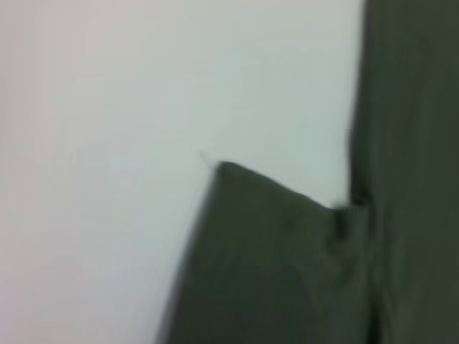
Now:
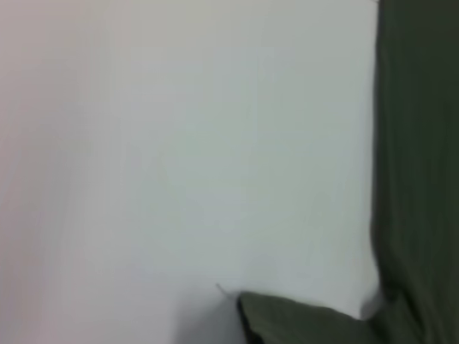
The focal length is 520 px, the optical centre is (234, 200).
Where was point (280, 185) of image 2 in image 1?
[278, 77]
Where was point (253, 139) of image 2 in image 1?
[259, 27]
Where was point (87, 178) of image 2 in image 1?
[96, 14]
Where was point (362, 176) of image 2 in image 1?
[352, 91]
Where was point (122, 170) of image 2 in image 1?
[131, 17]
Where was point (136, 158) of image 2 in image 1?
[146, 10]
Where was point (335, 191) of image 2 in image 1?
[326, 97]
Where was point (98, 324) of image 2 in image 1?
[91, 157]
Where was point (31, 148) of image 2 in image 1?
out of view
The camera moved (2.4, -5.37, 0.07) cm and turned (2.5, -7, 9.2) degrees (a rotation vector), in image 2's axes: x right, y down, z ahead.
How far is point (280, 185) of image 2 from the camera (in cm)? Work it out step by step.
In image 1: (278, 77)
Lens distortion: small
Without the rotation = (278, 77) rotated by (-2.5, 7, -9.2) degrees = (323, 88)
Disparity in y = 88 - 185 = -97 px
Pixels from centre = 88 - 200 = -112 px
Depth = (focal length * move down - pixels from centre * move ahead) / disparity = (520 * (-5.37) - (-112) * 0.07) / (-97) = (-2792.4 - (-7.84)) / (-97) = -2784.56 / (-97) = 28.7 cm
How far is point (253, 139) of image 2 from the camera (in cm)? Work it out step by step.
In image 1: (259, 27)
Lens distortion: small
Without the rotation = (259, 27) rotated by (-2.5, 7, -9.2) degrees = (296, 43)
Disparity in y = 43 - 139 = -96 px
Pixels from centre = 43 - 200 = -157 px
Depth = (focal length * move down - pixels from centre * move ahead) / disparity = (520 * (-5.37) - (-157) * 0.07) / (-96) = (-2792.4 - (-10.99)) / (-96) = -2781.41 / (-96) = 29.0 cm
